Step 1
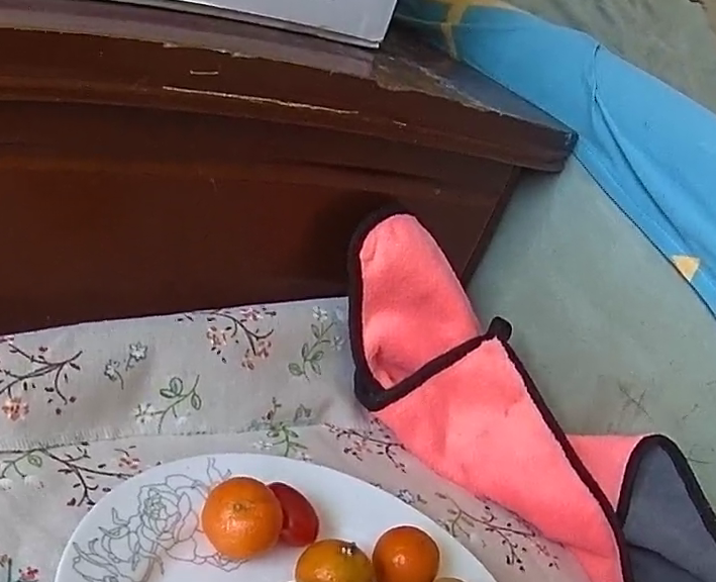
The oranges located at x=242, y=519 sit 27.9 cm from the camera.
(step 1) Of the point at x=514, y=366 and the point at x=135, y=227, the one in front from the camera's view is the point at x=135, y=227.
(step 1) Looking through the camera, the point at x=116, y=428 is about 33.1 cm away.
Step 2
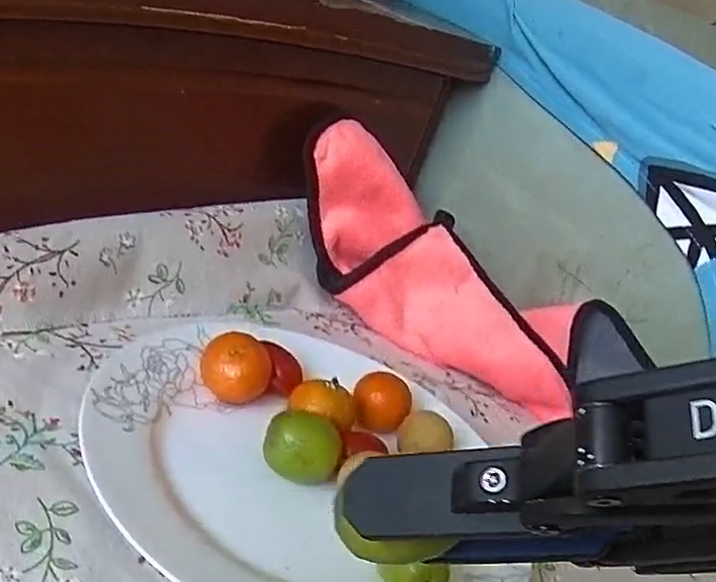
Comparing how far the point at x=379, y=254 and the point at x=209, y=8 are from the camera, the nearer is the point at x=209, y=8.
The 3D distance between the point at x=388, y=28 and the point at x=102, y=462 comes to 30.9 cm.
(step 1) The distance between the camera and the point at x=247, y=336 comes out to 37.6 cm.
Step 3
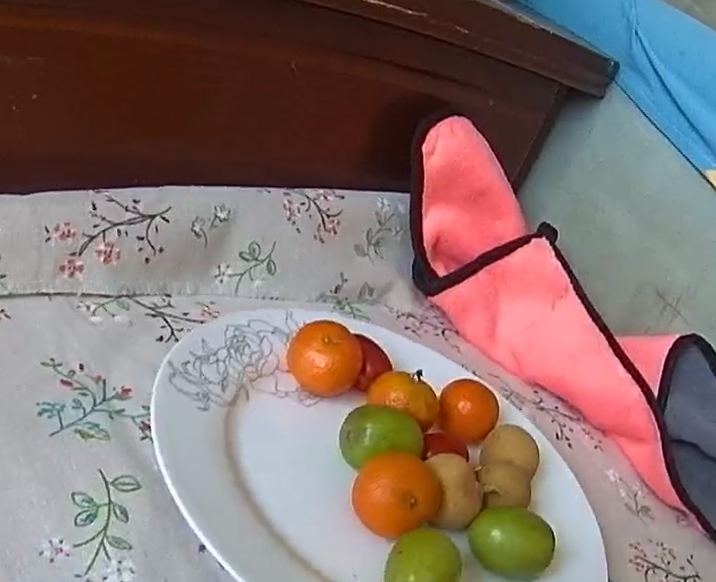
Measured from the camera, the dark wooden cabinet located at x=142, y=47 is 32.6 cm away.
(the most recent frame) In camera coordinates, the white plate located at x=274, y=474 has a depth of 27.5 cm.
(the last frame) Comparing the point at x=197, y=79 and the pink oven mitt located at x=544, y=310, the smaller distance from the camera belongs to the point at x=197, y=79.
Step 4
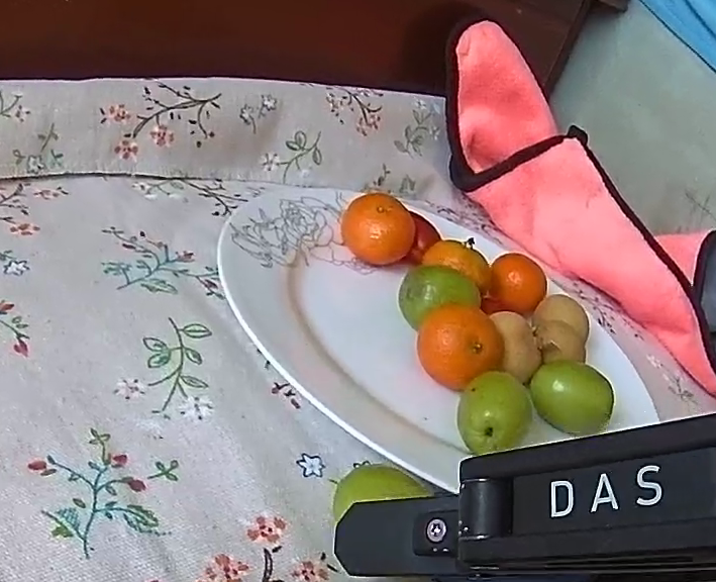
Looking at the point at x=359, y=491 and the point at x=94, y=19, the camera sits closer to the point at x=359, y=491.
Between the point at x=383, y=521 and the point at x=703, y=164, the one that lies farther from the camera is the point at x=703, y=164.
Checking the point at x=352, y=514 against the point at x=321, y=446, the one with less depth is the point at x=352, y=514.
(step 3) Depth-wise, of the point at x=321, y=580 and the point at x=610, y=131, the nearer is the point at x=321, y=580.
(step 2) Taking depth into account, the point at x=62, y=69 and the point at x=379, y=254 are 22.4 cm apart.
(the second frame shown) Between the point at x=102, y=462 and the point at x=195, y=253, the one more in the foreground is the point at x=102, y=462.
